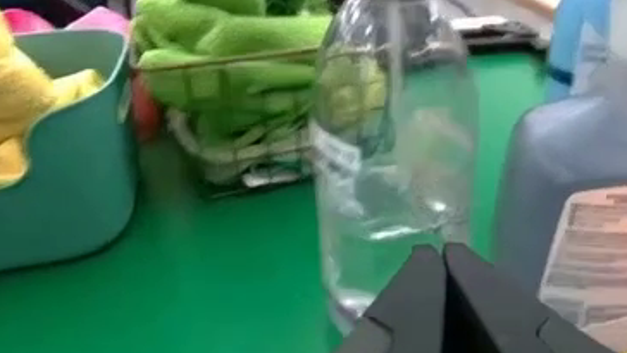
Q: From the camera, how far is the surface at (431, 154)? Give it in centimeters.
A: 25.9 cm
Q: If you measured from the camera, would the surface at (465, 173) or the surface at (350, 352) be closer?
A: the surface at (350, 352)
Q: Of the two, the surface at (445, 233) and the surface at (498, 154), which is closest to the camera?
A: the surface at (445, 233)
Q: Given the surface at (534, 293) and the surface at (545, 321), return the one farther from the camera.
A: the surface at (534, 293)
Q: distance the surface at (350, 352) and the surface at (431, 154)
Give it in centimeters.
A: 20.2 cm
